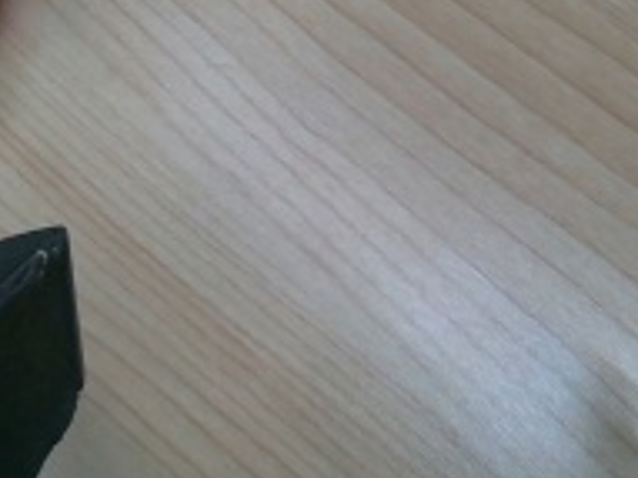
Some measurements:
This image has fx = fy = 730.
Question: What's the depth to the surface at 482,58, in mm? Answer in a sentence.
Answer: Judging by eye, the surface at 482,58 is 154 millimetres from the camera.

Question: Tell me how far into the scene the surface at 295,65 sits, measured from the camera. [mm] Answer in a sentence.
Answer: Measured from the camera, the surface at 295,65 is 158 millimetres away.

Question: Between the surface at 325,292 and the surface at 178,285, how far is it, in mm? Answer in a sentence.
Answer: The distance separating the surface at 178,285 and the surface at 325,292 is roughly 28 millimetres.

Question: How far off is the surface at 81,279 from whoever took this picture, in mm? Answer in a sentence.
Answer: The camera sees the surface at 81,279 at a depth of 143 millimetres.

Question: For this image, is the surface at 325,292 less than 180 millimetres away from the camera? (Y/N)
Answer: Y

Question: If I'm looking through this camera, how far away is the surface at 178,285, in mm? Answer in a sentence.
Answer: Relative to the camera, the surface at 178,285 sits at a depth of 141 millimetres.

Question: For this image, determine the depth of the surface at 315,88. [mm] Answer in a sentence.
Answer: The surface at 315,88 appears at a camera distance of 155 millimetres.

